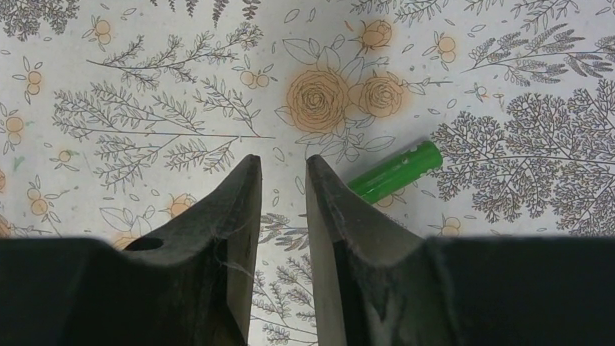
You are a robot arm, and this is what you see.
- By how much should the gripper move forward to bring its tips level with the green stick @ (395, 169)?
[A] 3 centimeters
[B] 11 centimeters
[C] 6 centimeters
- C
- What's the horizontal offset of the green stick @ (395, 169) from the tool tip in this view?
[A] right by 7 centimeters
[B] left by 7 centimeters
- A
